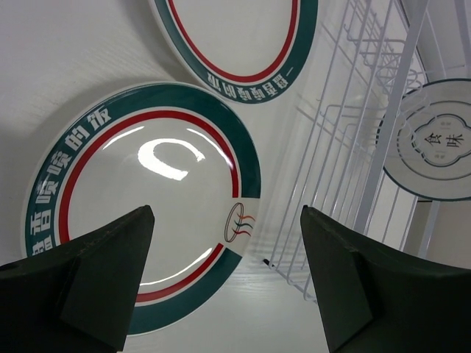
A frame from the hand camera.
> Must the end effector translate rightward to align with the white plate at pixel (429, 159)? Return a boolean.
True
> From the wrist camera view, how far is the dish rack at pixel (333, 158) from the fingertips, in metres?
0.322 meters
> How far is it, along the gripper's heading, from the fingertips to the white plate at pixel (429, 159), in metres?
0.225 meters
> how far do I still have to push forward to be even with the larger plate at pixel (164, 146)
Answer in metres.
0.084 meters
